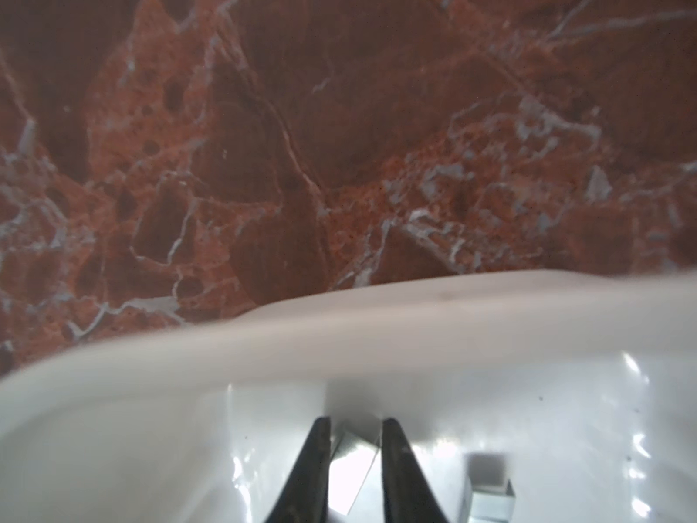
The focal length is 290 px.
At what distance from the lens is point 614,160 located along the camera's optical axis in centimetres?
8.2

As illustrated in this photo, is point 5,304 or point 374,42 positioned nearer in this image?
point 374,42

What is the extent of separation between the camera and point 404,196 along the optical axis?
3.53 inches

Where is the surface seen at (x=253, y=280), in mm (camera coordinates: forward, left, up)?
(99, 32, -6)

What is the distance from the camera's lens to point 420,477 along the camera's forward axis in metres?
0.07

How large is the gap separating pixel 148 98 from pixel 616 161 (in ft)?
0.46

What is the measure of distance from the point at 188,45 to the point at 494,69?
90 millimetres

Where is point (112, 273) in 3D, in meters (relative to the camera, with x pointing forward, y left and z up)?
(0.104, 0.083, -0.004)

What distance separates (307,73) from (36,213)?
0.10 metres

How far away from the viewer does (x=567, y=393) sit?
0.292 ft

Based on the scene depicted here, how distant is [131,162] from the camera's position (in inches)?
3.85

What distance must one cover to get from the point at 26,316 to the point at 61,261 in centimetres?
2.6

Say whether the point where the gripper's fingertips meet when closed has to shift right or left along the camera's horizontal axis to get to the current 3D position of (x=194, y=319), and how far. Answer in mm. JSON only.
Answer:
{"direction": "left", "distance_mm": 53}

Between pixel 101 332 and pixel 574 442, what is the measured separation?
16.3 centimetres

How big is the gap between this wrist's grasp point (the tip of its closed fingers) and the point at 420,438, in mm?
24

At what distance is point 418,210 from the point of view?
0.09m

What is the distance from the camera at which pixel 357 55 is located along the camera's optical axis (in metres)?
0.09

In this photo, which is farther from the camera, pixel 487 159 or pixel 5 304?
pixel 5 304

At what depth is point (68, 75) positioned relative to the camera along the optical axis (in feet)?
0.32

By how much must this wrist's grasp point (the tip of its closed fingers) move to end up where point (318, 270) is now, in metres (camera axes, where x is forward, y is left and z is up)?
(0.002, 0.010, 0.048)

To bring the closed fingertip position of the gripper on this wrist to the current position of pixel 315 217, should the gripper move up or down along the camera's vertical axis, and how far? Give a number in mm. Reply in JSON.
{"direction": "up", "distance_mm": 64}

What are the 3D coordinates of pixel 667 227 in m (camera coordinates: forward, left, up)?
(0.082, -0.090, 0.009)

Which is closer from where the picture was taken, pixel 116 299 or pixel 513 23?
pixel 513 23

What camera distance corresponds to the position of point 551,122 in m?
0.08

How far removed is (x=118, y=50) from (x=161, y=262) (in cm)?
6.3
